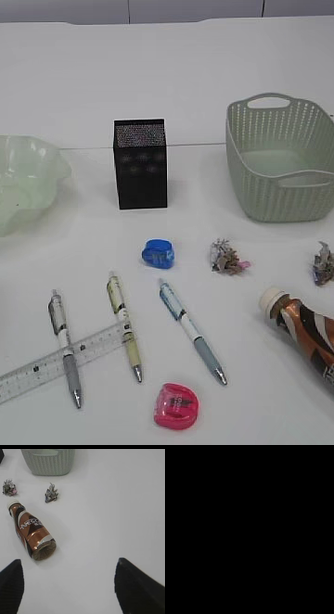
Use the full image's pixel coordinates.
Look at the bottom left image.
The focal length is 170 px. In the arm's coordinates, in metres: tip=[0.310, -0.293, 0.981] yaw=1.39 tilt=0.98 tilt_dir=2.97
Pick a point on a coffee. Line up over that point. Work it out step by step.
Coffee: pixel (31, 531)
Going straight down, the gripper lands at: (68, 606)
Offset right in the picture ~ -0.072 m
Offset up in the picture ~ 0.130 m
Picture right, in the arm's axes = (cos(yaw), sin(yaw)) = (cos(1.39), sin(1.39)) = (0.180, 0.984)
Picture up, in the arm's axes = (-sin(yaw), cos(yaw)) = (-0.984, 0.180)
Move = offset right * picture right + offset up * picture up = -0.072 * (0.180, 0.984) + 0.130 * (-0.984, 0.180) = (-0.141, -0.047) m
Target = tip + move = (0.310, -0.293) + (-0.141, -0.047) = (0.169, -0.340) m
Distance to move = sqrt((-0.141)**2 + (-0.047)**2) = 0.149 m
Lined up before moving (within 0.02 m)? 0.149 >= 0.02, so no
